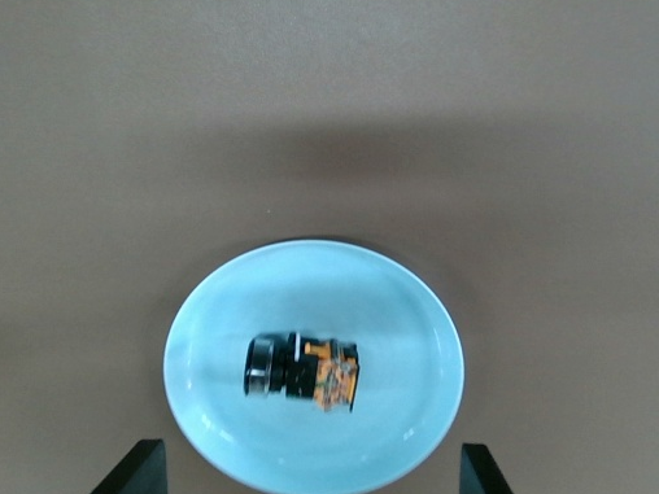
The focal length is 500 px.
**Question:** Estimate how far from the lens the spot at [284, 127] is. [metres]
**Answer:** The depth of the spot at [284, 127] is 0.279 meters.

**Question:** Which is nearer to us in this shot, the spot at [274, 289] or the spot at [348, 12]?
**Answer:** In the comparison between the spot at [274, 289] and the spot at [348, 12], the closer to the camera is the spot at [348, 12].

**Question:** Camera-to-spot at [411, 92] range, in metres?
**Answer:** The depth of the spot at [411, 92] is 0.272 meters.

